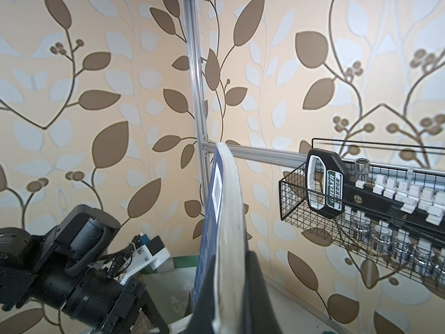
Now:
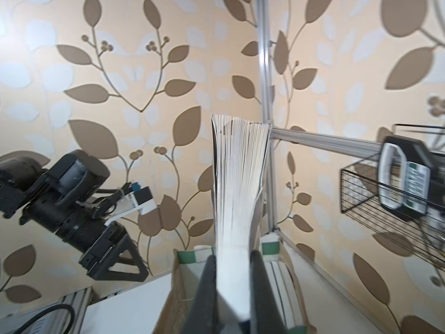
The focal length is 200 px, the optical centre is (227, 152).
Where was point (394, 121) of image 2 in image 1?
[312, 136]
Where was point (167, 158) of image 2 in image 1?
[85, 184]
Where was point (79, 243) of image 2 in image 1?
moved
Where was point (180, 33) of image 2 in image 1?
[98, 38]
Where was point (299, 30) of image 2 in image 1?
[229, 51]
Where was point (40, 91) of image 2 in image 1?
out of view
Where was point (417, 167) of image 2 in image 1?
[334, 174]
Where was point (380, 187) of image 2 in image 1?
[309, 193]
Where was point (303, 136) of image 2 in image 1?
[238, 150]
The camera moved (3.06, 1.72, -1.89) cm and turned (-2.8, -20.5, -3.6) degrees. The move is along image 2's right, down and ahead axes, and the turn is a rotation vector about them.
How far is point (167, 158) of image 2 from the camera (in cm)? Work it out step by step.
Same point in image 1: (85, 184)
Lens distortion: small
Corrected for the turn = (85, 184) rotated by (2.8, 20.5, 3.6) degrees = (173, 164)
Disparity in x = 173 - 167 = 6 px, too small to triangulate
Estimated depth ~ 73.4 cm
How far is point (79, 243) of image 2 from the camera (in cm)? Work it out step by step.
Same point in image 1: it moved, so can't triangulate
Estimated depth ~ 32.9 cm
